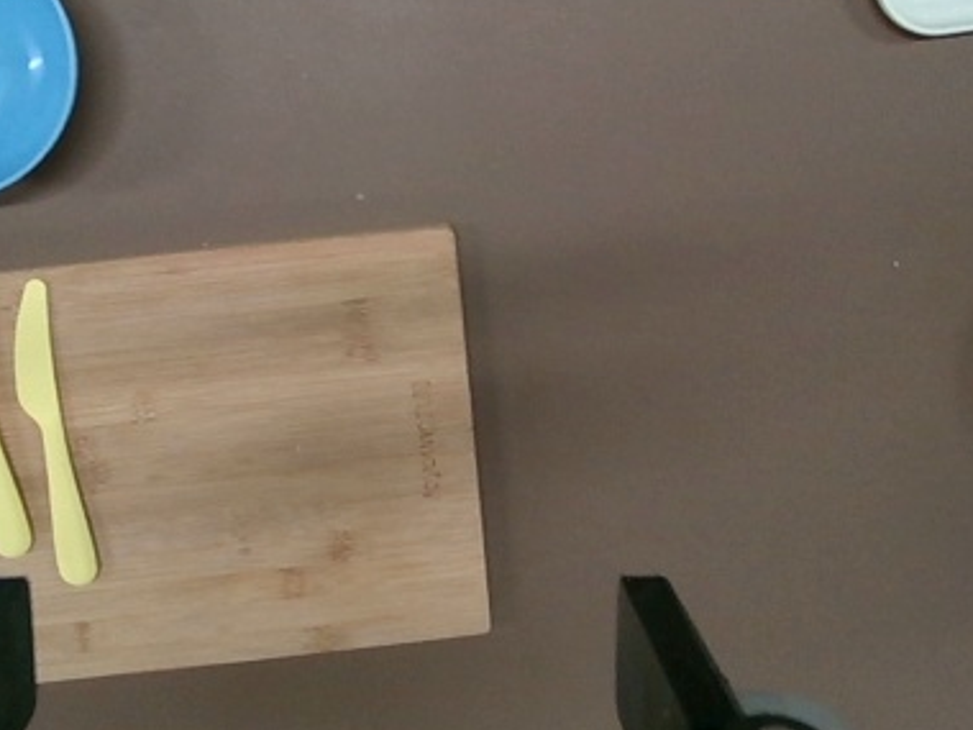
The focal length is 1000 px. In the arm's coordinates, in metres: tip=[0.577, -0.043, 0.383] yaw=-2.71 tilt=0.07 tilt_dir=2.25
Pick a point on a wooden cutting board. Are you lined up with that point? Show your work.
Wooden cutting board: at (254, 418)
Spot straight below the gripper: (358, 224)
Gap right in the image: about -0.059 m
Gap up in the image: about -0.105 m
Image right, in the arm's axes = (cos(yaw), sin(yaw)) = (cos(-2.71), sin(-2.71)) = (-0.908, -0.418)
Image up, in the arm's axes = (-sin(yaw), cos(yaw)) = (0.418, -0.908)
Move = gap right * image right + gap up * image up = -0.059 * (-0.908, -0.418) + (-0.105) * (0.418, -0.908) = (0.010, 0.120) m
Target = tip + move = (0.577, -0.043) + (0.010, 0.120) = (0.587, 0.077) m
Distance to move = sqrt(0.010^2 + 0.120^2) = 0.120 m
Lined up (within 0.02 m)? 0.120 >= 0.02, so no
